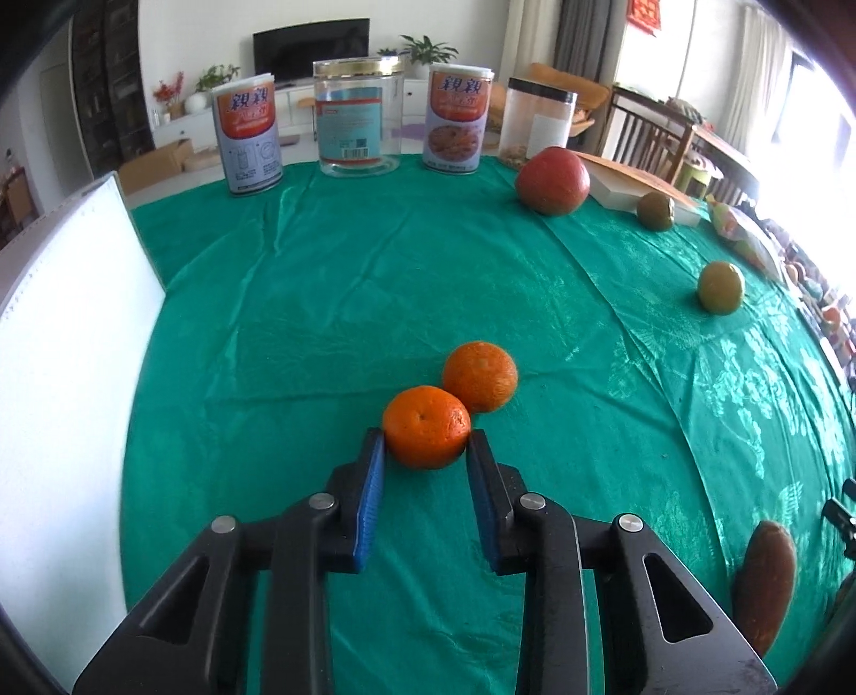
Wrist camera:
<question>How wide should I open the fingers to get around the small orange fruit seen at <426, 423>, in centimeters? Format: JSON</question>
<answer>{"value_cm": 3.1}</answer>
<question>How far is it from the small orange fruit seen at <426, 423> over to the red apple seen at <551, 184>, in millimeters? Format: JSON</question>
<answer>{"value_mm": 230}</answer>
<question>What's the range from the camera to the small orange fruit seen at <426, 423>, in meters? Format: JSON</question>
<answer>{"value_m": 0.112}</answer>
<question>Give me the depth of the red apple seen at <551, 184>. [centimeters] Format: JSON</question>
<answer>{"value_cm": 23.4}</answer>
